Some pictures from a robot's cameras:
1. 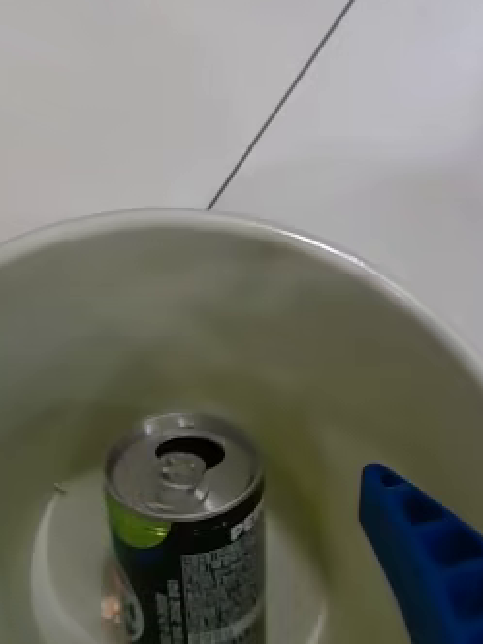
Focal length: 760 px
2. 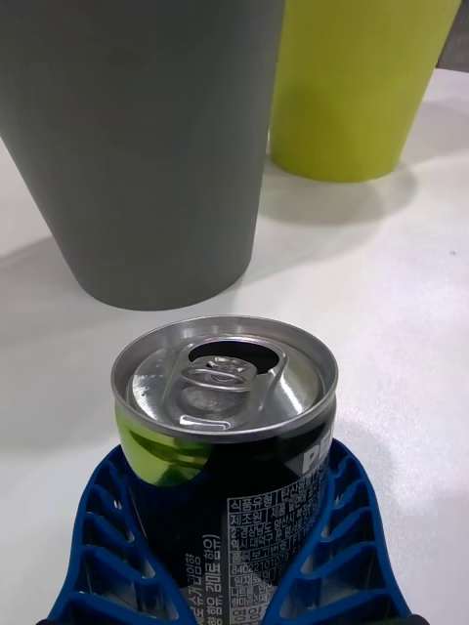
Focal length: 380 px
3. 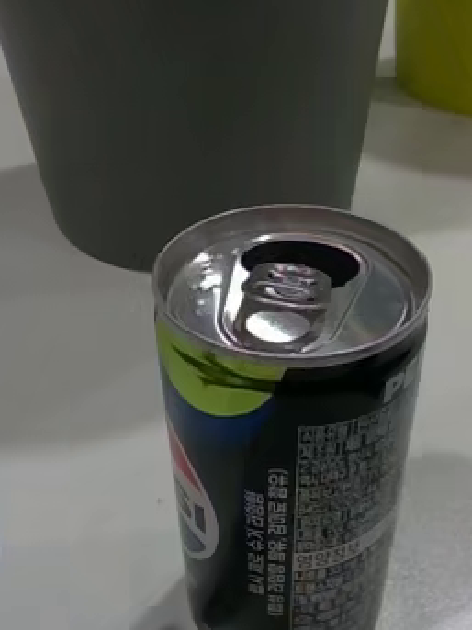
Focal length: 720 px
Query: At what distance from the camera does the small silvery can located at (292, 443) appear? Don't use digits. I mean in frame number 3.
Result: Five inches
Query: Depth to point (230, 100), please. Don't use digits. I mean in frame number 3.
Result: Eleven inches
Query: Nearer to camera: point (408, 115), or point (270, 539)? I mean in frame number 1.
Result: Point (270, 539)
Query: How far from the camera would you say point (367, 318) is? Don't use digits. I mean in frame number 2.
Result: Eleven inches
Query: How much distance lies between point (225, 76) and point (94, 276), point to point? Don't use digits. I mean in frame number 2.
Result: Six inches
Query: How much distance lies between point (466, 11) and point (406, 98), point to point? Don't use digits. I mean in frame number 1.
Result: Three inches
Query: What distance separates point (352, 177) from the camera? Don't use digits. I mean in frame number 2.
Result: Seventeen inches
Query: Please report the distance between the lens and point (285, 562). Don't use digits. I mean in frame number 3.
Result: Six inches
